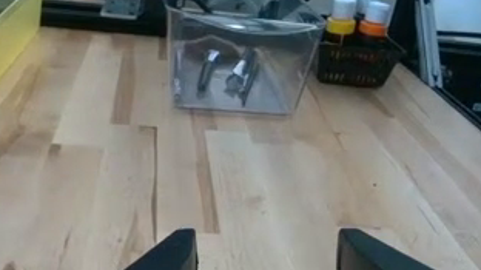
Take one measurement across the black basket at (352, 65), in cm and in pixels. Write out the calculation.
True span: about 5.1 cm
Edge pixels: (359, 87), (360, 47)
Span in pixels = sqrt((360 - 359)^2 + (87 - 47)^2) = 40 px
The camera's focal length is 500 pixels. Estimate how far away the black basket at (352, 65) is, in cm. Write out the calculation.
Depth = focal length * true span / span in pixels = 500 * 5.1 / 40 = 63.8 cm
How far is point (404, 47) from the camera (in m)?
0.742
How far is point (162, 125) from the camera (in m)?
0.470
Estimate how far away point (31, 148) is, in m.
0.404
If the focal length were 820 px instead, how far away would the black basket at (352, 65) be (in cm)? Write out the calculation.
Depth = focal length * true span / span in pixels = 820 * 5.1 / 40 = 104.5 cm
